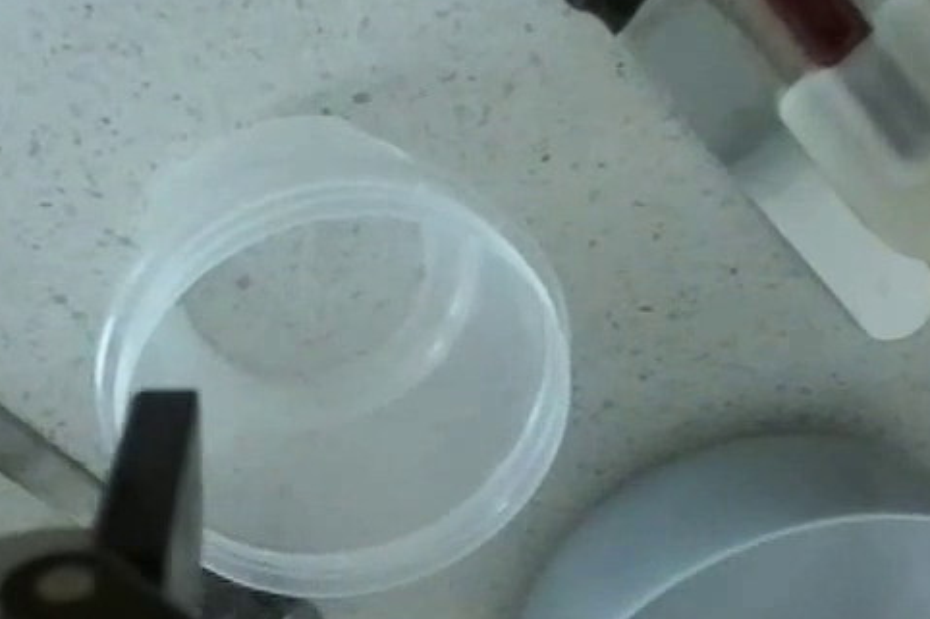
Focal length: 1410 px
From the image, the width of the container @ (x=334, y=299) is estimated at 0.115 metres.
